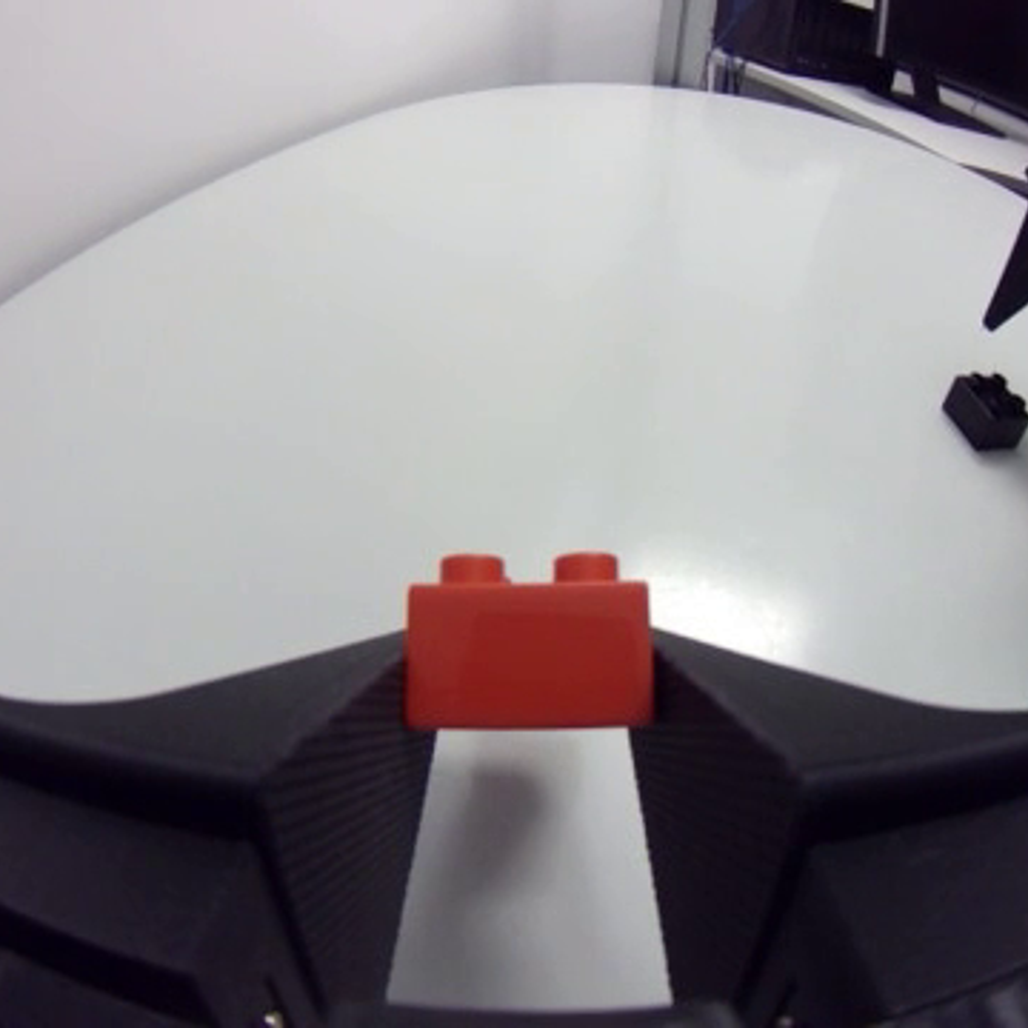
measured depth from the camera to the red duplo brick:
86 mm
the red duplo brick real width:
20 mm
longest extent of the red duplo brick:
34 mm
